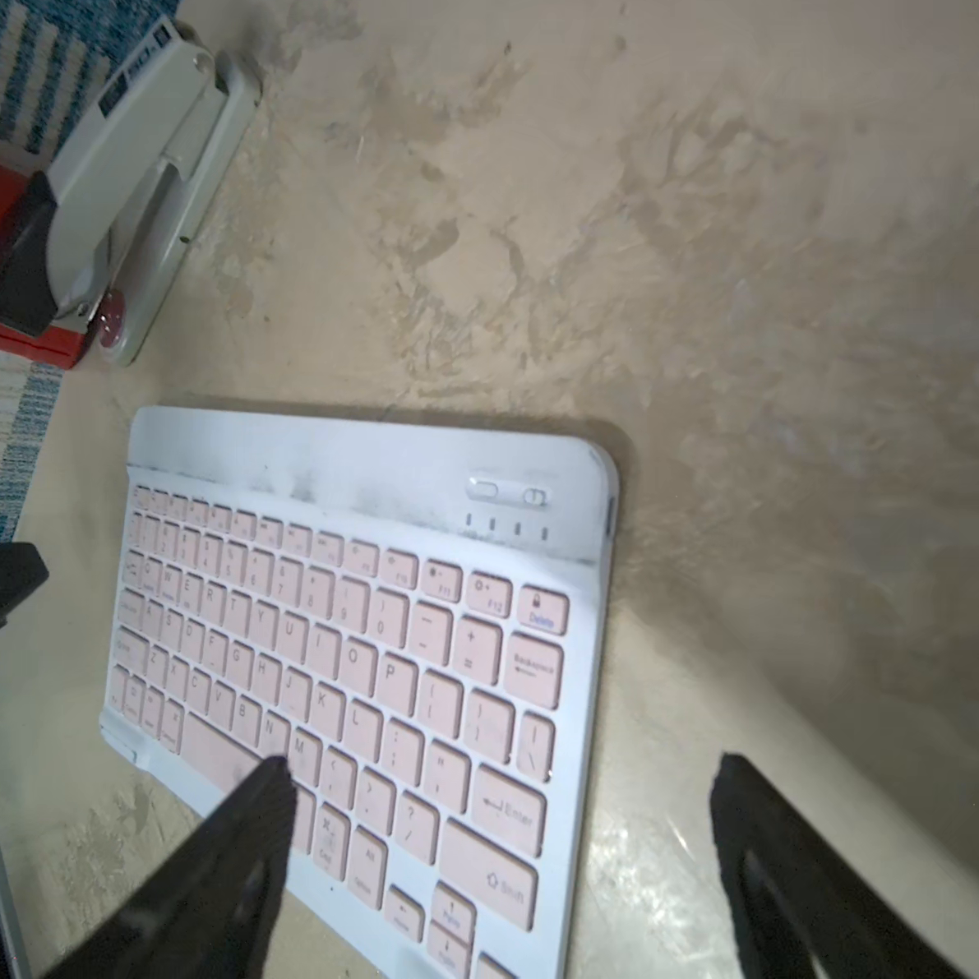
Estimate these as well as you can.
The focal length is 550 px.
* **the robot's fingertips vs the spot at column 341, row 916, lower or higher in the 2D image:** Higher.
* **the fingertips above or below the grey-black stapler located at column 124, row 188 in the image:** Below.
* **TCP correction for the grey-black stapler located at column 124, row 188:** Left: 164mm, then up: 87mm.
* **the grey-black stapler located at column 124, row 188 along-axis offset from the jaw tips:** 200mm.
